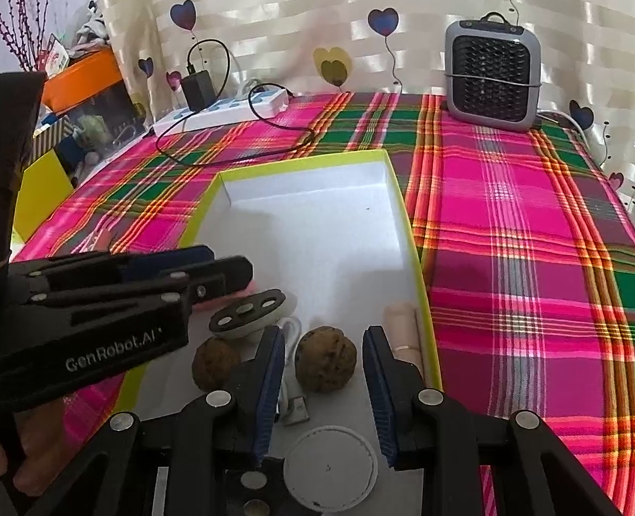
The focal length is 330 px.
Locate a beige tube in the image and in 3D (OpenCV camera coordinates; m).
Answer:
[405, 326], at (0.044, 0.034, 0.156)

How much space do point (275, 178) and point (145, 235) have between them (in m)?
0.14

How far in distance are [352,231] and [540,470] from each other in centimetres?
20.4

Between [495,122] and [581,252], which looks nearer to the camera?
[581,252]

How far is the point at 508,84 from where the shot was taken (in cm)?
28.5

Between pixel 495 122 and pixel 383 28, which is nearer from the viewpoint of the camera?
pixel 495 122

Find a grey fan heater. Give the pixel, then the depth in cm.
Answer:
(492,74), 29.0 cm

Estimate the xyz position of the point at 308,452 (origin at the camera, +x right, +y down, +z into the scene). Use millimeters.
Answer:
(-4, 71, 105)

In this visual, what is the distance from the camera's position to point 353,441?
105 millimetres

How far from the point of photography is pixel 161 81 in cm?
55.7

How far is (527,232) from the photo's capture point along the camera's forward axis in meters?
0.21

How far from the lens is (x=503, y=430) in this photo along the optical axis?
0.216 feet

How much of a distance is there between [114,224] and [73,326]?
302 mm

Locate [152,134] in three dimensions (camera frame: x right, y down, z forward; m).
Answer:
(-0.334, -0.248, 0.566)

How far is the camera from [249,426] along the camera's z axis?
7.2 cm

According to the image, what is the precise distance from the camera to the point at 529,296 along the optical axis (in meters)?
0.17

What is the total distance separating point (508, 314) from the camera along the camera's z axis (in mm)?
166

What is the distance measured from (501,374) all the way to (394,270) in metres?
0.09

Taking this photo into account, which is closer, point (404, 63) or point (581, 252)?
point (581, 252)
